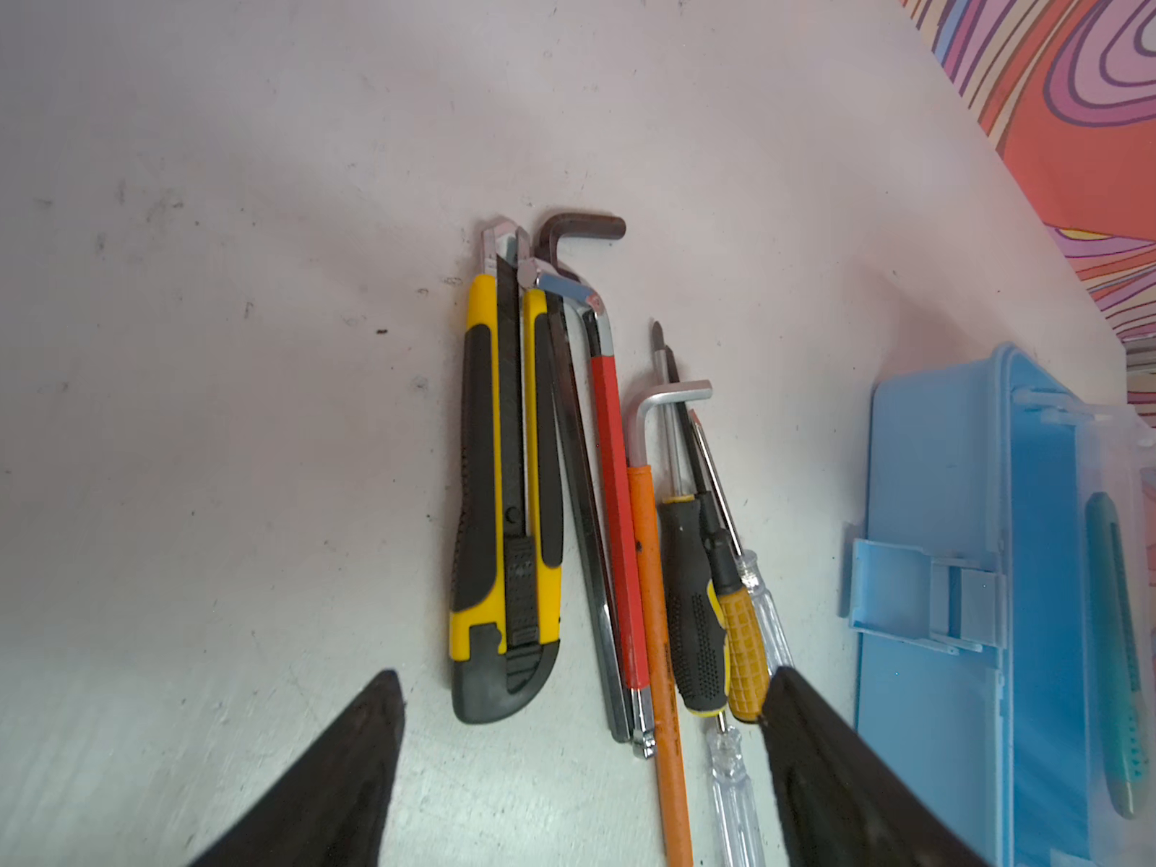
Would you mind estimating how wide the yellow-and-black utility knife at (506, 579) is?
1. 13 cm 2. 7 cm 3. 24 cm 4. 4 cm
4.
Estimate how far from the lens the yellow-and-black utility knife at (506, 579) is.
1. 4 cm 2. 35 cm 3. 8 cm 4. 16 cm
4.
